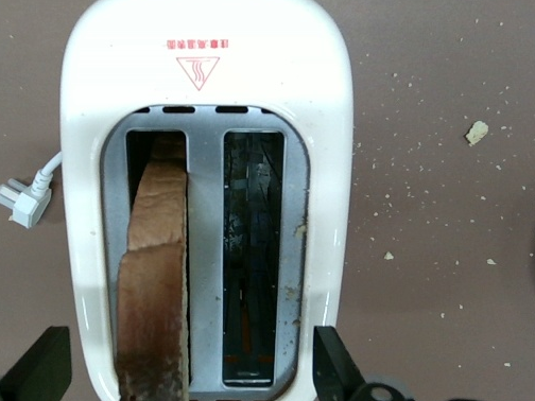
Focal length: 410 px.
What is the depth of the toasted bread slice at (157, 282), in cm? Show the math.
True size: about 2.1 cm
Endpoints: (116, 282), (185, 282)
Size in the image = 185 - 116 = 69 px
Distance from the camera = focal length * true size / size in the image = 410 * 2.1 / 69 = 12.5 cm
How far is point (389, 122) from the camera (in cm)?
32.8
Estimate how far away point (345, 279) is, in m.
0.36
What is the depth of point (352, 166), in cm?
33.8
